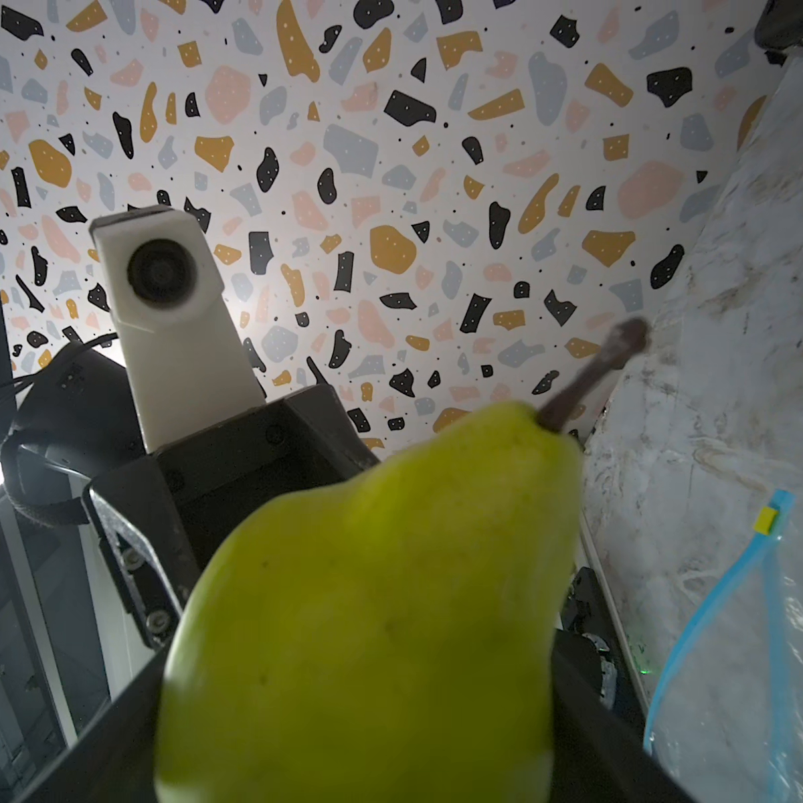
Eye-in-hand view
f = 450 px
Horizontally, the blue zip strip at [767, 591] is offset from the gripper to the right.
In the pointing direction, the distance still to close between the jaws and the blue zip strip at [767, 591] is 5.4 inches.
